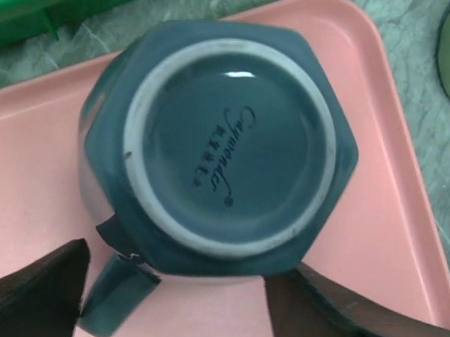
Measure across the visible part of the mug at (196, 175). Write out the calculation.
Real size ≈ 5.5 cm
Endpoints: (144, 35), (234, 277)
Size in the image = √((234 − 144)² + (277 − 35)²) = 258 px
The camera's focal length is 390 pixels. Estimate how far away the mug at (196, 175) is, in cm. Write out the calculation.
Depth = focal length × real size / size in the image = 390 × 5.5 / 258 = 8.3 cm
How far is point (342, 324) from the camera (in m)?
0.076
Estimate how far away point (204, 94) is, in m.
0.083
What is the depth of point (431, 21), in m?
0.209
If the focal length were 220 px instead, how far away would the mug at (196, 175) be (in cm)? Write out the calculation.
Depth = focal length × real size / size in the image = 220 × 5.5 / 258 = 4.7 cm
